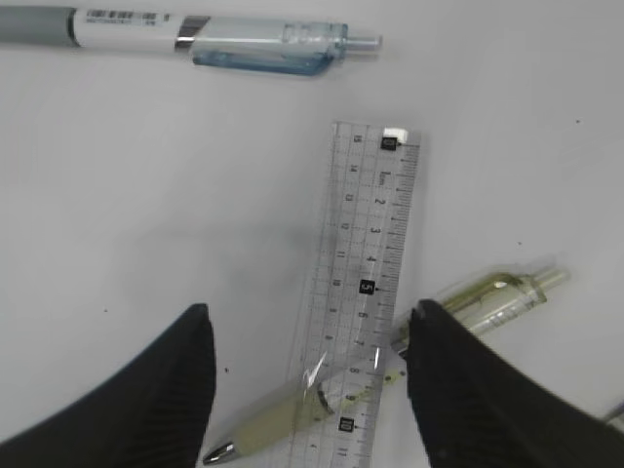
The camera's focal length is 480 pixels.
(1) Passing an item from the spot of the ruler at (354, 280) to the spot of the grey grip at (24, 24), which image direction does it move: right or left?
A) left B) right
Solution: A
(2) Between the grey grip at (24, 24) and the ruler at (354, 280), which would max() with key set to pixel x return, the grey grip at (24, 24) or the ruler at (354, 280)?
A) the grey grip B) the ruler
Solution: B
